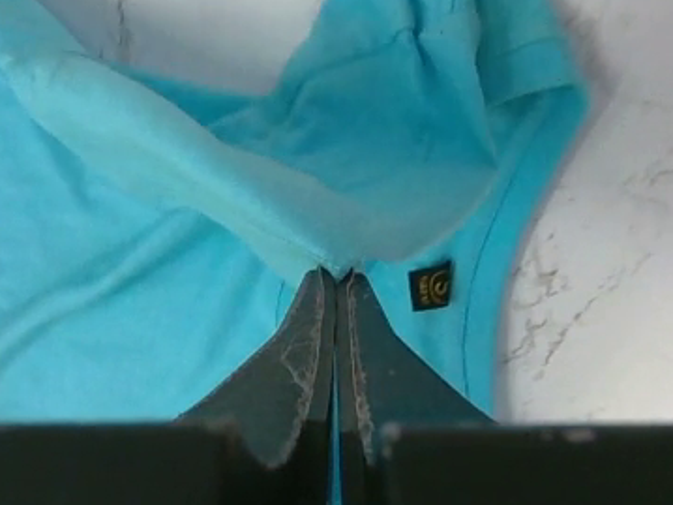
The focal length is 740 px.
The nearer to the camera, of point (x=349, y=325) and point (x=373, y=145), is point (x=349, y=325).
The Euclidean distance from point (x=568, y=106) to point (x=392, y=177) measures seven centimetres.
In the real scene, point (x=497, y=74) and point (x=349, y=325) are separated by seventeen centimetres, point to point.
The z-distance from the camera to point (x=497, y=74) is twenty-six centimetres.
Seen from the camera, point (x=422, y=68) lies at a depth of twenty-seven centimetres.
